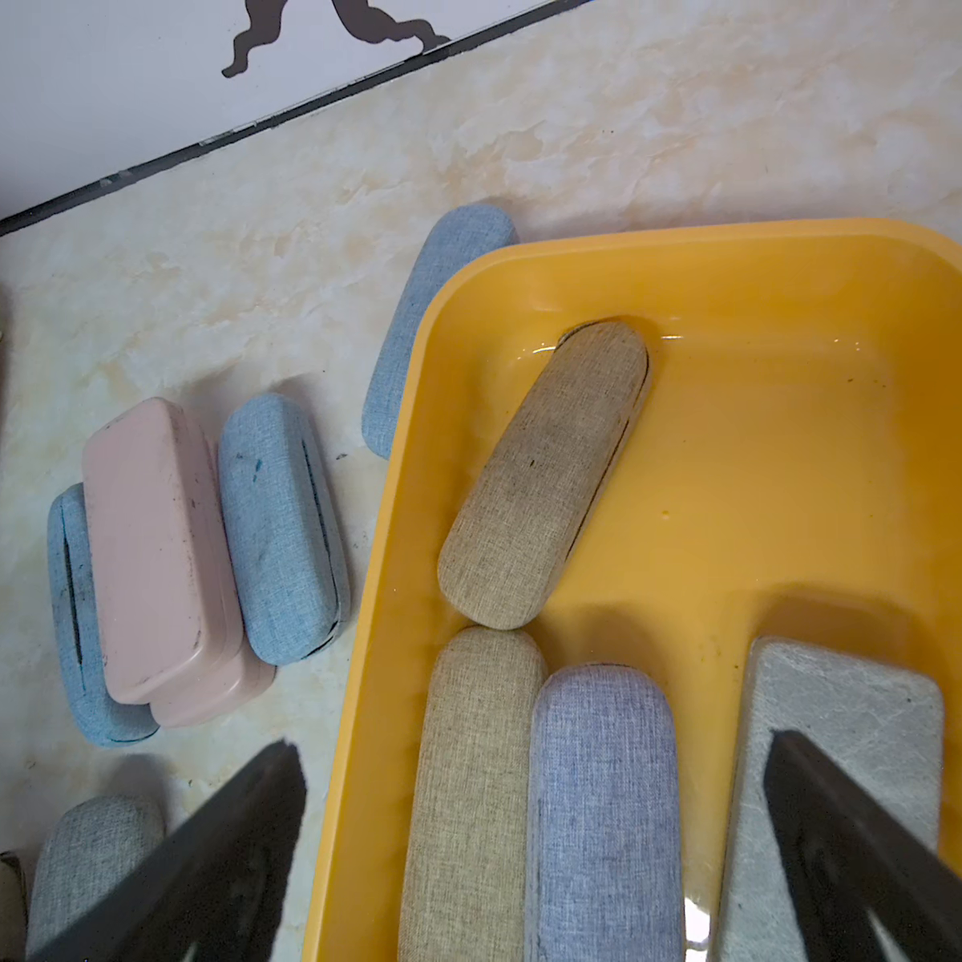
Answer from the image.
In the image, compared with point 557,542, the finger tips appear lower.
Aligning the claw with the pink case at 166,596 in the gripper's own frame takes 209 millimeters left and 105 millimeters down.
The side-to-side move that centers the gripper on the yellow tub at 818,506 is 137 millimeters right.
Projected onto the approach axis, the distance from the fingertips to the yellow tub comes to 169 millimeters.
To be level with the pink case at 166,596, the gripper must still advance 174 millimeters.
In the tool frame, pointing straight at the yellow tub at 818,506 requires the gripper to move down.
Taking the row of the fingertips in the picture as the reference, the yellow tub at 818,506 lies above it.
